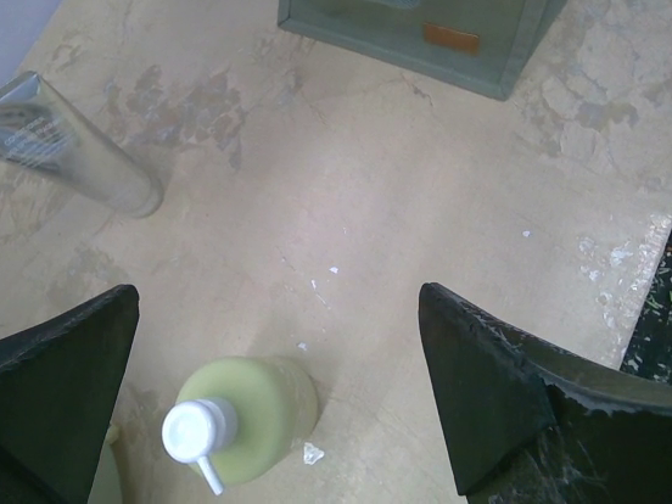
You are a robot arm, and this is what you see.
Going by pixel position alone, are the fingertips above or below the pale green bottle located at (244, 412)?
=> The fingertips appear above the pale green bottle located at (244, 412) in the image.
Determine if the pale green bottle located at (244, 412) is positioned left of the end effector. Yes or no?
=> yes
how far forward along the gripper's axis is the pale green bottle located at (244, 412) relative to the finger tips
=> 2.2 cm in the pointing direction.
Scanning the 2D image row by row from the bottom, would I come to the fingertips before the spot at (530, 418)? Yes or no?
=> No.
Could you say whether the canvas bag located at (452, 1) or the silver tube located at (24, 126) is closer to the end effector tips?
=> It's the silver tube that's closer.
